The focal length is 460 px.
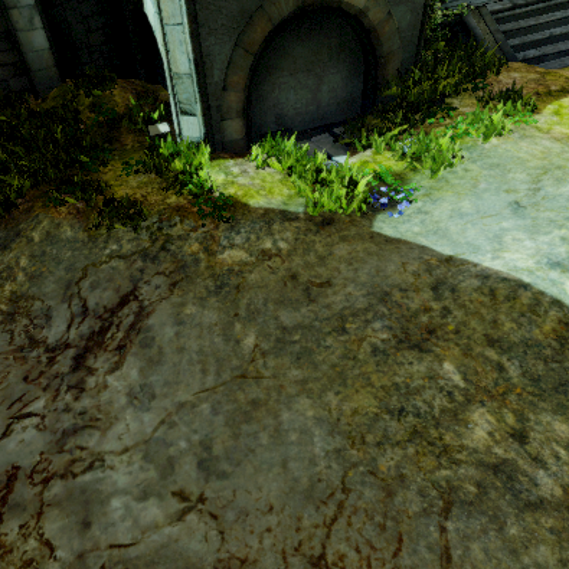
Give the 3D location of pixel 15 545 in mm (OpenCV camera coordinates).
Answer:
(-2273, 2204, 3613)

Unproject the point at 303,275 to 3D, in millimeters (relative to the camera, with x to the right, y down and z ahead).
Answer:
(213, -107, 5987)

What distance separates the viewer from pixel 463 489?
406cm

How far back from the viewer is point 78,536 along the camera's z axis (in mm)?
3682

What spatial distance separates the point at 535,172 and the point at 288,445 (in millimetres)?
5456

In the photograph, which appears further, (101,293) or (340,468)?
(101,293)

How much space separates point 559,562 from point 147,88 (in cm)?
1036

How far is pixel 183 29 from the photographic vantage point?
22.1 feet

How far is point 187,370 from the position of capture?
16.3 feet

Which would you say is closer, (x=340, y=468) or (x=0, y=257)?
(x=340, y=468)

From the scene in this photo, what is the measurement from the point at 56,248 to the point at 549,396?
246 inches

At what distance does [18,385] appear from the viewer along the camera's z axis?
4.82m

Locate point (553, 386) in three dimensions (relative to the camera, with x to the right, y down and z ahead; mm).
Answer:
(2557, 990, 4793)

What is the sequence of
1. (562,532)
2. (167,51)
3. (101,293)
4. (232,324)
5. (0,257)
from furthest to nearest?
(167,51), (0,257), (101,293), (232,324), (562,532)

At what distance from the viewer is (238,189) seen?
23.1ft

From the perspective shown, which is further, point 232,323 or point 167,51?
point 167,51

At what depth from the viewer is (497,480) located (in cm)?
412

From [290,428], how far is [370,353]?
127cm

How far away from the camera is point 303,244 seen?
629 cm

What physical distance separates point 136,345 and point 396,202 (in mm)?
4309

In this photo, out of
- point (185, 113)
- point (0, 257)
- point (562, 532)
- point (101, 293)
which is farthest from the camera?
point (185, 113)

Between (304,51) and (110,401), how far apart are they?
6.76m

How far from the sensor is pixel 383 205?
6869mm
